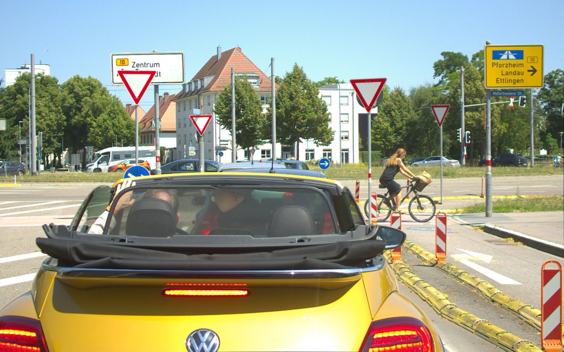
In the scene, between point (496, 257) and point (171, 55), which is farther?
point (171, 55)

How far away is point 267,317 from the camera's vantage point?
3451 millimetres

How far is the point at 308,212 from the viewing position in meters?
4.64

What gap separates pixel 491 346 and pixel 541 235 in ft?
36.2

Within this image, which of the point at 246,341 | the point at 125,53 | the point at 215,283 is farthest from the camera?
the point at 125,53

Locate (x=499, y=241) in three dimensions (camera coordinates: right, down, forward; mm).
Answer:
(4191, 1323, 19265)

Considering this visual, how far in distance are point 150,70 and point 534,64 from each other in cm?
1017

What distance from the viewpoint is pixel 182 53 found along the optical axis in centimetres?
2551

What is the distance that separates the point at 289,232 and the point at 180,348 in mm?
1412

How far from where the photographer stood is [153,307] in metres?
3.46

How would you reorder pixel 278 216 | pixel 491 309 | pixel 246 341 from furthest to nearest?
pixel 491 309 → pixel 278 216 → pixel 246 341

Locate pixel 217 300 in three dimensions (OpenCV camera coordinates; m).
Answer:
(-0.21, 0.43, 3.42)

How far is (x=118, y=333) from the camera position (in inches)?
134

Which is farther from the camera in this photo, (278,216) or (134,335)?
(278,216)

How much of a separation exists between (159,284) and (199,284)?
0.14 m

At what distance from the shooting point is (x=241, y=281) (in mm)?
3629

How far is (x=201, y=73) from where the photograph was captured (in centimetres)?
2601

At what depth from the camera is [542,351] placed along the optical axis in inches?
301

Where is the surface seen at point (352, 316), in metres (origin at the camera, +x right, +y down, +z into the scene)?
(0.25, 0.50, 3.53)

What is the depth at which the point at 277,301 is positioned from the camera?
3487 mm

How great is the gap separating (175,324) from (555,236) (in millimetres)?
16146

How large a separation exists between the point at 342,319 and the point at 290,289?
9.4 inches

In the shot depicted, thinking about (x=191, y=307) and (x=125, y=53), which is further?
(x=125, y=53)
